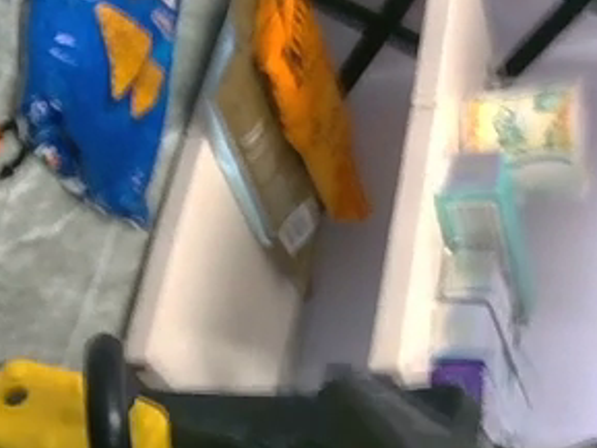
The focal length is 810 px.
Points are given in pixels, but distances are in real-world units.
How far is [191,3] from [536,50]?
1.253 feet

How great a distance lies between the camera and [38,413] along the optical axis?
17.4 cm

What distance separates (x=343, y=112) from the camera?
0.941 metres

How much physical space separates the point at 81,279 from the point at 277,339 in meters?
0.293

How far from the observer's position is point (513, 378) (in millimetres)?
700

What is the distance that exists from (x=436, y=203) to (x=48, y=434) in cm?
48.5

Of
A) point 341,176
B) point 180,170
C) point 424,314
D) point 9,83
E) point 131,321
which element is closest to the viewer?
point 9,83

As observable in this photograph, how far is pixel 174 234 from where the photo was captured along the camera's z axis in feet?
2.192

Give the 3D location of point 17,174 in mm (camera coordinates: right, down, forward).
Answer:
(-191, -34, 535)

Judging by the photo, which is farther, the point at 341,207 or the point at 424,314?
the point at 341,207

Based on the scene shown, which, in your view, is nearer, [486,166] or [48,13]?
[48,13]

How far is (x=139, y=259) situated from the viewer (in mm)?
663

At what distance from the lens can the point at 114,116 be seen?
58.7 centimetres

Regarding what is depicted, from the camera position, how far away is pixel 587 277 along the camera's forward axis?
2.989 feet

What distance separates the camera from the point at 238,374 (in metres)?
0.753

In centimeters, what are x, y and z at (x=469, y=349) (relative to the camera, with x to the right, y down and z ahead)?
(12.5, 9.4, 61.5)

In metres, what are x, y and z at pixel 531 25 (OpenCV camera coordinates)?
(0.243, -0.208, 0.910)

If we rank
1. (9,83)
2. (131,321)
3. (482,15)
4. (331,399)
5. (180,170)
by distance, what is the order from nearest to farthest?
(331,399), (9,83), (131,321), (180,170), (482,15)

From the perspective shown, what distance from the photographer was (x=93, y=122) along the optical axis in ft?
1.842

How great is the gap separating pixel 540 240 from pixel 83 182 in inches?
21.99

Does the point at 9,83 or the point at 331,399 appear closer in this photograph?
the point at 331,399

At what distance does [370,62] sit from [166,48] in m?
0.362

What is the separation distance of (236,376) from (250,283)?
94 millimetres
